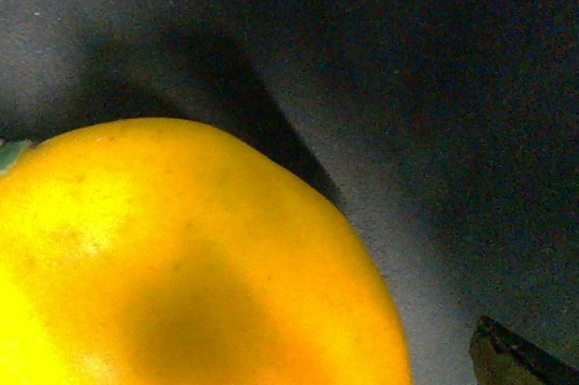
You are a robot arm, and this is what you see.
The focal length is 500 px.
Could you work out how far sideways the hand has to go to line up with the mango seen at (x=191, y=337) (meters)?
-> 0.011 meters left
